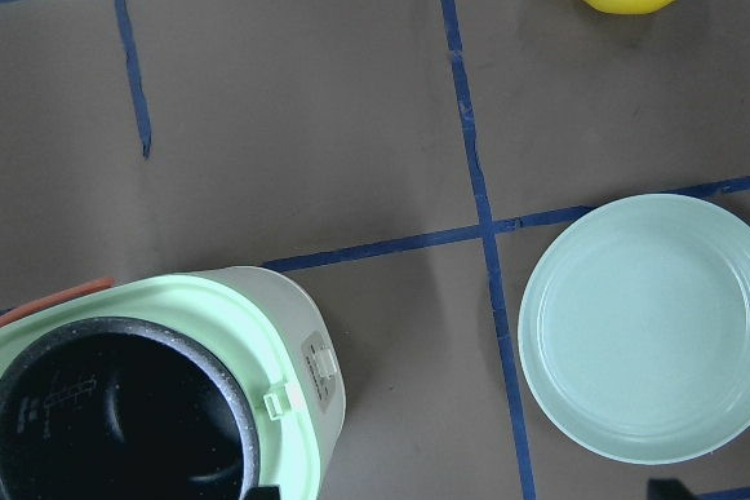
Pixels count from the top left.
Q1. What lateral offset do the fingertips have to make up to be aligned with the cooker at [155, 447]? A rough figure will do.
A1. Left: 189 mm.

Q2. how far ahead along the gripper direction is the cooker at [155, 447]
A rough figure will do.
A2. 238 mm.

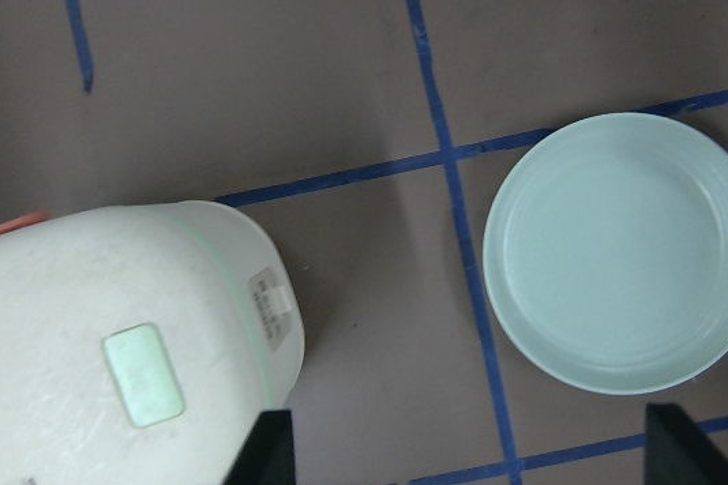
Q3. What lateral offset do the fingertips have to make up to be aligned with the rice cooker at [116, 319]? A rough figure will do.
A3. Left: 149 mm.

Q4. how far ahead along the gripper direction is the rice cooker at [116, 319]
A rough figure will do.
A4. 125 mm.

